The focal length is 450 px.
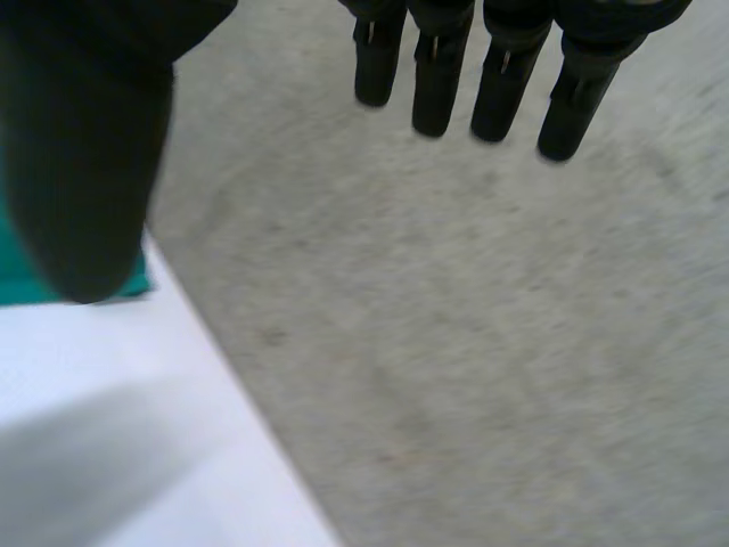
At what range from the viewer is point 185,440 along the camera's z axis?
45.4cm

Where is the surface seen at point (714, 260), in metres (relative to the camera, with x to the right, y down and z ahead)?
(0.391, -0.010, 0.490)

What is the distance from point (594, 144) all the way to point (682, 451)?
358 mm

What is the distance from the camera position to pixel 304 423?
562mm

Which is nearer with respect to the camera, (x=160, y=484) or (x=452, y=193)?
(x=160, y=484)

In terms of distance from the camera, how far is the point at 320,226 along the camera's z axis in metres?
0.566

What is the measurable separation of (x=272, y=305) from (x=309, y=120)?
242mm

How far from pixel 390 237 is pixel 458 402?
214 millimetres

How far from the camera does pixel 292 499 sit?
1.735 ft

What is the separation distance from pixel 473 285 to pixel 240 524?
1.183 feet

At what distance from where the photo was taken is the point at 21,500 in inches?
12.35

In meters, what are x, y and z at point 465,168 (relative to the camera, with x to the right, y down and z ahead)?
(0.126, -0.122, 0.540)

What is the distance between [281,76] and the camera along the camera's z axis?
0.581 metres

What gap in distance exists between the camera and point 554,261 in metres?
0.519

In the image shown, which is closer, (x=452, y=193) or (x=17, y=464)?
(x=17, y=464)

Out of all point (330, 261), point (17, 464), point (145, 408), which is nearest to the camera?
point (17, 464)

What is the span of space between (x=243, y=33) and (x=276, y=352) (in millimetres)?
422

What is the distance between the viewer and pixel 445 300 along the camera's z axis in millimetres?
539

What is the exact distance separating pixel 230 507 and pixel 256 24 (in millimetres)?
582

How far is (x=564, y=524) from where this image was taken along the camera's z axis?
1.678 feet

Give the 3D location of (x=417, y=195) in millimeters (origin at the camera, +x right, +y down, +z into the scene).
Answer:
(69, -91, 548)

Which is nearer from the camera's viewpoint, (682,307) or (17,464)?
(17,464)

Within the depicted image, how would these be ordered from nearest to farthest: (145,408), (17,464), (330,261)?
(17,464)
(145,408)
(330,261)
